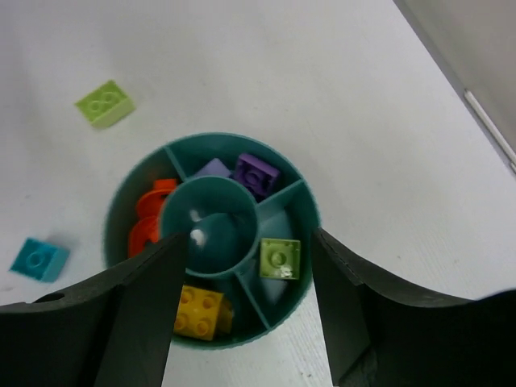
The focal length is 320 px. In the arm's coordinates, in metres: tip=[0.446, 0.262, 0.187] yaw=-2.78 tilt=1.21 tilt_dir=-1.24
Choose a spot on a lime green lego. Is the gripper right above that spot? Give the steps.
Lime green lego: pixel (106, 105)
Spot straight below the gripper: (245, 252)
Error right in the picture ≈ -0.142 m
Error up in the picture ≈ 0.168 m
Picture right, in the arm's axes = (cos(yaw), sin(yaw)) = (cos(-2.78), sin(-2.78)) = (-0.935, -0.354)
Picture up, in the arm's axes = (-sin(yaw), cos(yaw)) = (0.354, -0.935)
Move = error right × picture right + error up × picture up = -0.142 × (-0.935, -0.354) + 0.168 × (0.354, -0.935) = (0.192, -0.107) m
Goal = tip + move = (0.446, 0.262) + (0.192, -0.107) = (0.638, 0.155) m
Length of the move = √(0.192² + (-0.107)²) = 0.220 m
Lined up (within 0.02 m)? 0.220 ≥ 0.02, so no
